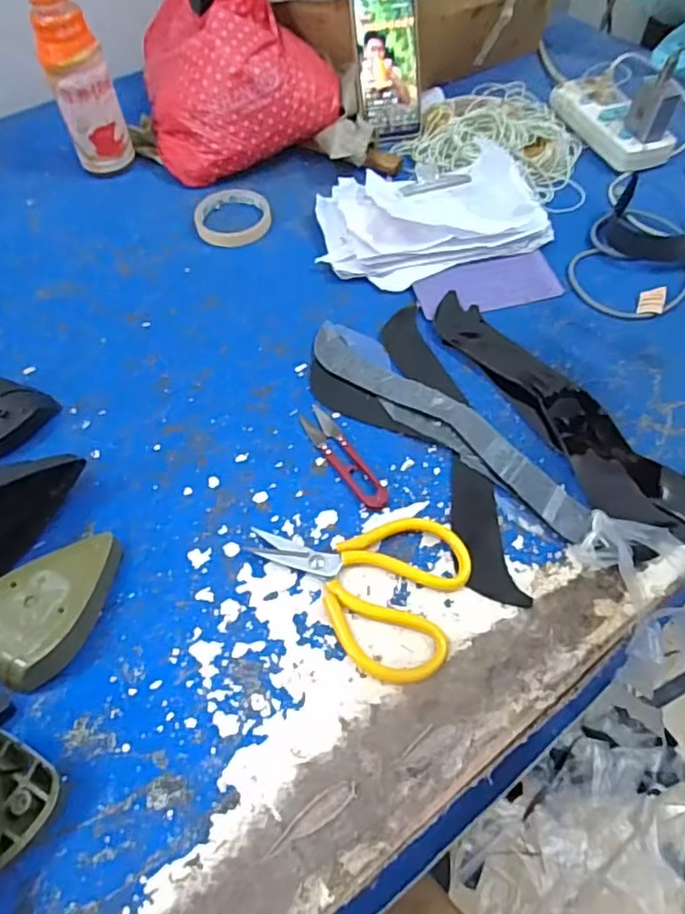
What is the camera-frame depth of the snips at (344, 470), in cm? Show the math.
Edges: (313, 407), (387, 505)
Physical size across the view ≈ 10.5 cm
Size in the image = √((387 − 313)² + (505 − 407)²) = 123 px
Focal length ≈ 590 px
Distance from the camera = focal length × physical size / size in the image = 590 × 10.5 / 123 = 50.4 cm
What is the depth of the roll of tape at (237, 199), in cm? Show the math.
Edges: (192, 218), (272, 218)
Physical size across the view ≈ 9.1 cm
Size in the image = 272 − 192 = 80 px
Distance from the camera = focal length × physical size / size in the image = 590 × 9.1 / 80 = 67.1 cm
